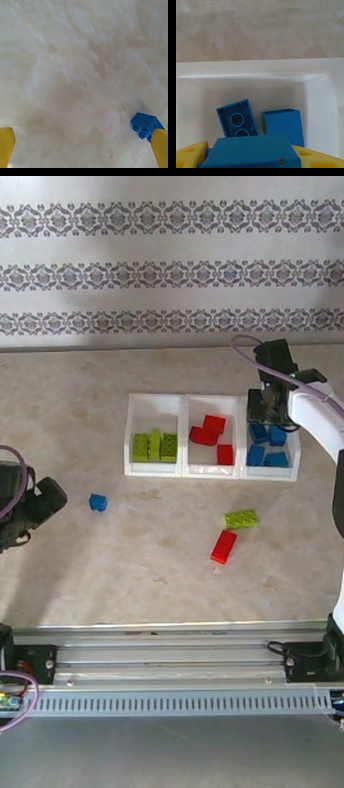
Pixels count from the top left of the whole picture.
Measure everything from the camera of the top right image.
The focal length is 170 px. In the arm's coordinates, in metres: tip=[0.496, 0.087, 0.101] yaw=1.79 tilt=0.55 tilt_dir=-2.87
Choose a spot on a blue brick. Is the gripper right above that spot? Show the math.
Blue brick: at (251, 162)
Going straight down, the gripper lands at: (246, 152)
Gap right in the image ≈ 0.002 m
Gap up in the image ≈ 0.005 m, after correcting for the viewing angle (in raw pixels, the point is below the landing spot)
Image right, in the arm's axes = (cos(yaw), sin(yaw)) = (cos(1.79), sin(1.79)) = (-0.217, 0.976)
Image up, in the arm's axes = (-sin(yaw), cos(yaw)) = (-0.976, -0.217)
Move = gap right × image right + gap up × image up = 0.002 × (-0.217, 0.976) + 0.005 × (-0.976, -0.217) = (-0.005, 0.001) m
New position = tip + move = (0.496, 0.087) + (-0.005, 0.001) = (0.491, 0.088) m
Length of the move = √((-0.005)² + 0.001²) = 0.005 m
Lined up (within 0.02 m)? 0.005 < 0.02, so yes
